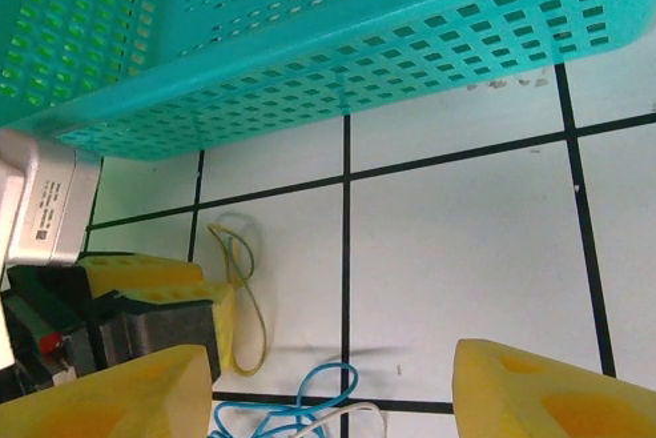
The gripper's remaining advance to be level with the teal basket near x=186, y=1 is 31.8 centimetres.
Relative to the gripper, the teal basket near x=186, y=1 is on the left.
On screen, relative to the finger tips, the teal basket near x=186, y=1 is higher.
